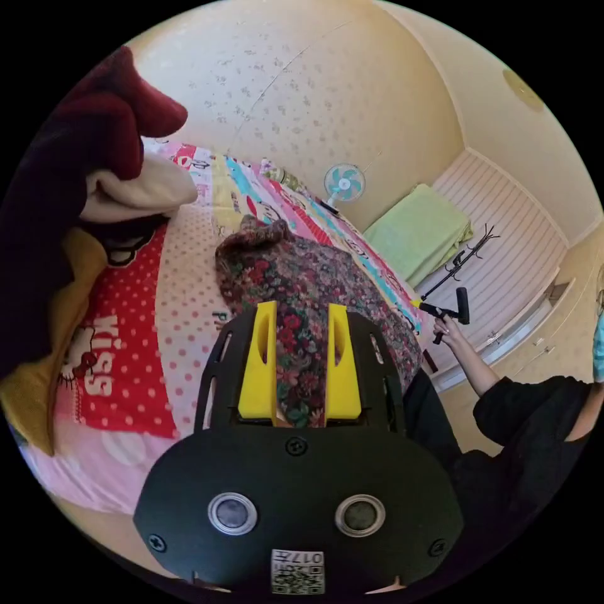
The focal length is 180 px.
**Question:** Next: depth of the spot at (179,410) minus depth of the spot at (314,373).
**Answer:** Roughly -11.9 centimetres.

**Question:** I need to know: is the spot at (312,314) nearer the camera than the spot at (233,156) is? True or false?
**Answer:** true

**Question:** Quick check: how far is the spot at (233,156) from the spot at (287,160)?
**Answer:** Around 47.1 centimetres.

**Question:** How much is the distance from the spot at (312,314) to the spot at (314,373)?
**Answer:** Roughly 11.3 centimetres.

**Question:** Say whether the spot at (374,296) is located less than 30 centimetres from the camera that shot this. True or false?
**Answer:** false

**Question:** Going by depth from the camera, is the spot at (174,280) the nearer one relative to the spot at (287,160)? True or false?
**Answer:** true

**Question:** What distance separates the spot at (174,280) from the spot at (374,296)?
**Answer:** About 60.1 centimetres.

